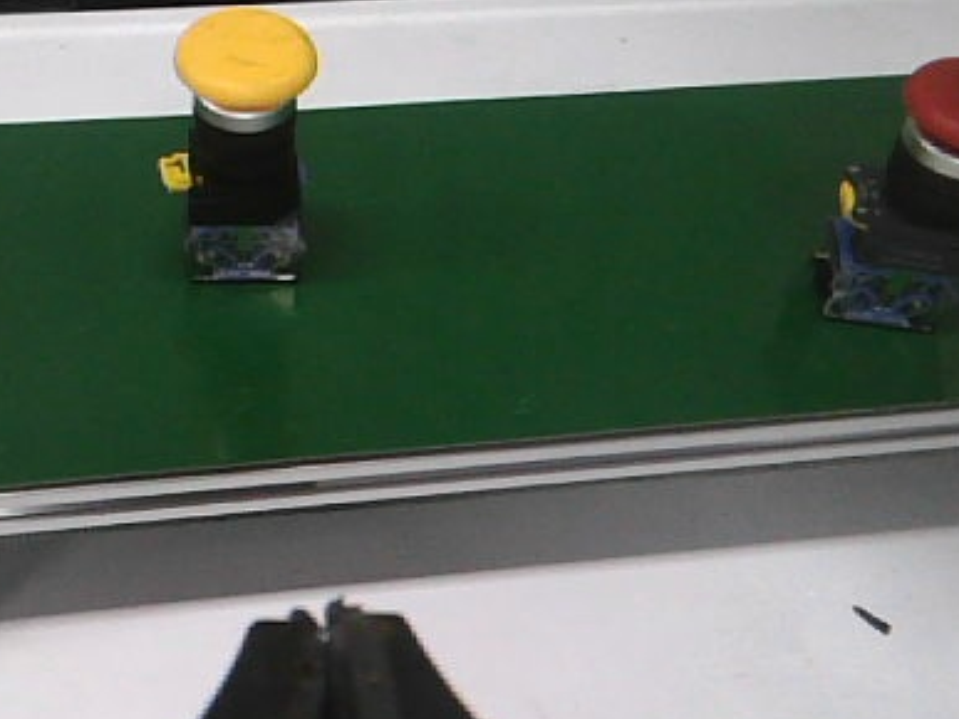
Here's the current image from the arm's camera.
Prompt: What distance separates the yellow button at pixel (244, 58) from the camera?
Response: 32.5 cm

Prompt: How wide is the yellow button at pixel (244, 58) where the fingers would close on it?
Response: 3.7 cm

